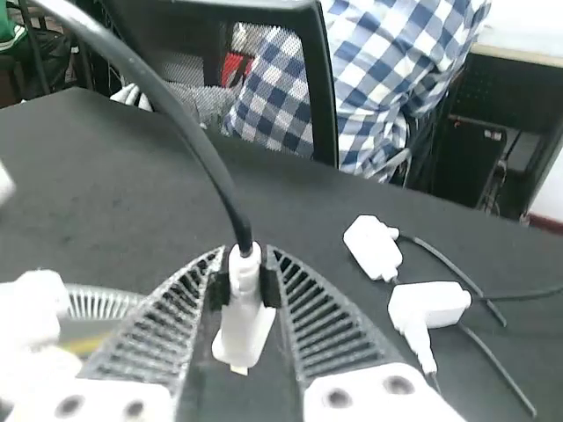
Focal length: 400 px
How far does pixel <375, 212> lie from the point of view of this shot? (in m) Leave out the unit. 0.411
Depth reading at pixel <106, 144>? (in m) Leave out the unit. 0.525
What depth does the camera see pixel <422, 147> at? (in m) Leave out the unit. 0.924
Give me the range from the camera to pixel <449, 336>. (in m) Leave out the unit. 0.287
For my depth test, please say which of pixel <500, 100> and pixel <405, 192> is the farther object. pixel <500, 100>
